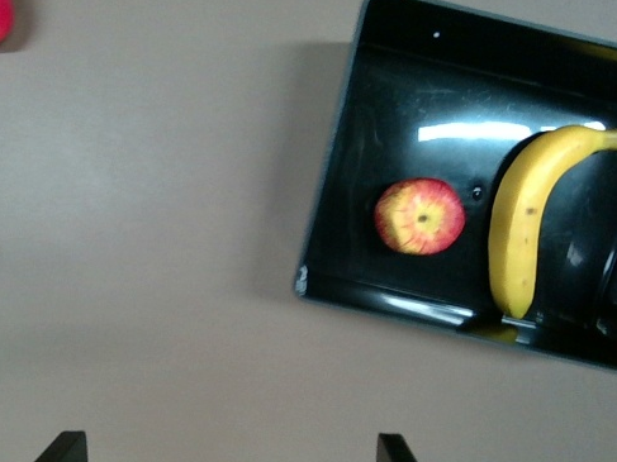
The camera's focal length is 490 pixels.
Let's figure out how wide the apple at column 419, row 217 is. Answer: Probably around 74 millimeters.
